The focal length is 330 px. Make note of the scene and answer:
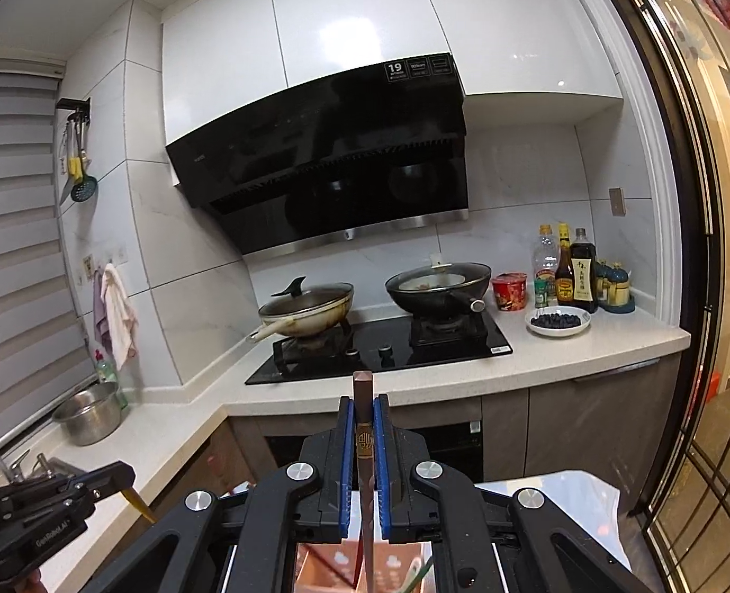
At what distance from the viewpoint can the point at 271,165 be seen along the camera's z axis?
2.918 ft

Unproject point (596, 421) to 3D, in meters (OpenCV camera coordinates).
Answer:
(0.614, 0.312, 0.659)

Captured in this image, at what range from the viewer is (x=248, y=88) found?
787 mm

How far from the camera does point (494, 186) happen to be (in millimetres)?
1117

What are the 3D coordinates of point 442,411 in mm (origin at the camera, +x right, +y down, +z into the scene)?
(182, 265, 720)

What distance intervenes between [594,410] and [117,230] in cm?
141.3

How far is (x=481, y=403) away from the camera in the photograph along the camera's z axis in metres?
0.701

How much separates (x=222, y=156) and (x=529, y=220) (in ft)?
3.568

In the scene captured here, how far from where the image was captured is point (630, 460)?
2.197ft

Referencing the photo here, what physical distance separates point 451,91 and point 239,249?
95.8 cm

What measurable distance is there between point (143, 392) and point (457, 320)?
1039 millimetres

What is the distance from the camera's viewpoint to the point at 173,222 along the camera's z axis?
0.906 m

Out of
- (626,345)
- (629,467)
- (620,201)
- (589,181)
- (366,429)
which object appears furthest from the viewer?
(589,181)

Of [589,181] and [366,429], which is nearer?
[366,429]

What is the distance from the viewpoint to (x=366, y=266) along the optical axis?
126.5cm

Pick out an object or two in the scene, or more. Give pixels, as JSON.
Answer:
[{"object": "brown chopstick", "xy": [365, 478]}]

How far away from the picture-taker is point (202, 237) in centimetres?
105.3

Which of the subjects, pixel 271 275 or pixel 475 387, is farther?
pixel 271 275
